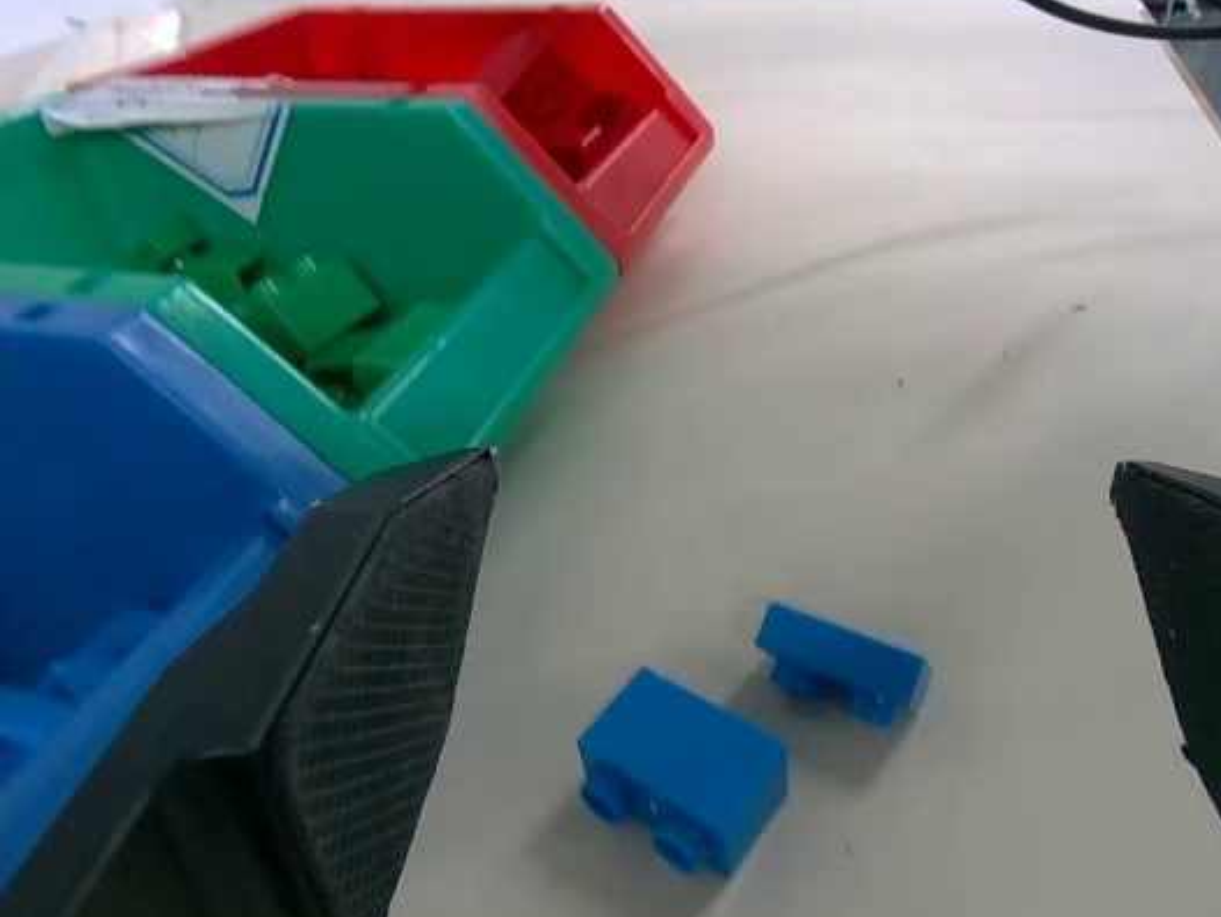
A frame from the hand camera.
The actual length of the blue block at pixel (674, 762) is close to 3.4 centimeters.
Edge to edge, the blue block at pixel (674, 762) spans 2.3 centimeters.
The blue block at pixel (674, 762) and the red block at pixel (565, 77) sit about 25.3 centimeters from each other.
